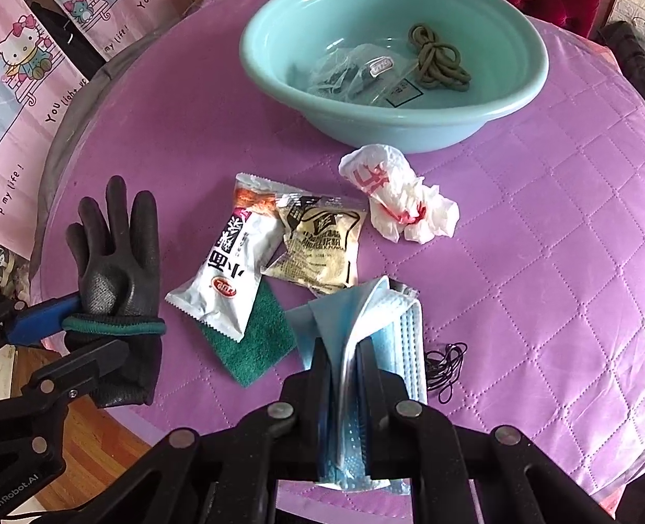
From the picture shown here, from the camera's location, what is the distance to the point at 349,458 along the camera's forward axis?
0.305 feet

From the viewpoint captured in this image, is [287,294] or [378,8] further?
[378,8]

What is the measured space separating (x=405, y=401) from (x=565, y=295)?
0.21m

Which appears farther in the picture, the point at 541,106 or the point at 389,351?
the point at 541,106

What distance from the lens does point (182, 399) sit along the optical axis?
243 millimetres

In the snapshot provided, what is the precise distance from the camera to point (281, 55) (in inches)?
10.59

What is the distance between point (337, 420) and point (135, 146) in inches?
15.42

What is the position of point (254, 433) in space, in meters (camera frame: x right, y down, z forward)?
(-0.017, 0.042, 0.070)

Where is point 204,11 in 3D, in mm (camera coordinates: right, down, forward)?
(-215, -437, 408)

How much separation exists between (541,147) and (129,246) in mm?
348

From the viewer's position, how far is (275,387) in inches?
9.26

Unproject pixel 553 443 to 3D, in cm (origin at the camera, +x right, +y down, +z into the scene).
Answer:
(17.9, 14.4, 17.3)

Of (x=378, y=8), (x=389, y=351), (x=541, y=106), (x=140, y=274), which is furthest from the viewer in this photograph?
(x=378, y=8)

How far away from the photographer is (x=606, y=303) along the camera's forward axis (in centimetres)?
19.2

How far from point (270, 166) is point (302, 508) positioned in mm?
301

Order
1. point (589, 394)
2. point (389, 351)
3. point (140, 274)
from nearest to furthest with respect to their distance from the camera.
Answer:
point (389, 351) < point (140, 274) < point (589, 394)

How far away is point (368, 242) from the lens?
0.26 metres

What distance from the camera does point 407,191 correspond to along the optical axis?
0.22 m

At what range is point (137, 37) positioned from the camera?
38.24 inches

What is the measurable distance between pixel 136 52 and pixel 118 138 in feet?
0.69

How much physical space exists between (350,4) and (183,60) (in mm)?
250

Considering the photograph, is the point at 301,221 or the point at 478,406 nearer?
the point at 478,406

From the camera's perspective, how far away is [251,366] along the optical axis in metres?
0.23
